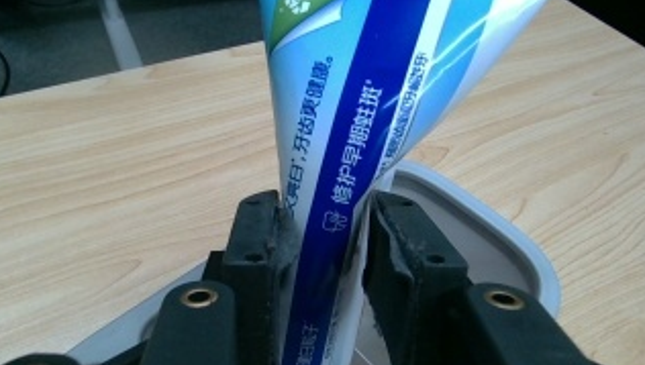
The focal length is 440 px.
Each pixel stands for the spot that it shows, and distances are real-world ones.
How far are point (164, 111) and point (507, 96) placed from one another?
0.281 m

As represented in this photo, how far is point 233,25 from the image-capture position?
5.035 ft

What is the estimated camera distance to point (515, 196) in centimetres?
31.8

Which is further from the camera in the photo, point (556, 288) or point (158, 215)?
point (158, 215)

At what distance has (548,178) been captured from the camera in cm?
33.5

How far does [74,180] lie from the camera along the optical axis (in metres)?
0.268

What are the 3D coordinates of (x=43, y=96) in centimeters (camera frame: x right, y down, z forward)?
(-20.4, -6.3, 30.9)

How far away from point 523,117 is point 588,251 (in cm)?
12.7

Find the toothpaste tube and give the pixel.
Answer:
[380, 72]

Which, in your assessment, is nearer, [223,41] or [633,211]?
[633,211]

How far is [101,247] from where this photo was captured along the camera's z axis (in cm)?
24.2

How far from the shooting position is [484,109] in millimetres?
376

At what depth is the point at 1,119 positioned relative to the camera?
0.290 metres

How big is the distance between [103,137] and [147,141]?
0.031m

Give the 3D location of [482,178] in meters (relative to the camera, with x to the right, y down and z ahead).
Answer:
(0.112, -0.002, 0.324)

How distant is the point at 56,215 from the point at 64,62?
4.149ft

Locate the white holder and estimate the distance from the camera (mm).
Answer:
[503,255], 149 mm

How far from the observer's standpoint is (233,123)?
0.323m

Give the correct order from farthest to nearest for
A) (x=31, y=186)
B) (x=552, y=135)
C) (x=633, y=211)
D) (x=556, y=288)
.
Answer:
(x=552, y=135) → (x=633, y=211) → (x=31, y=186) → (x=556, y=288)
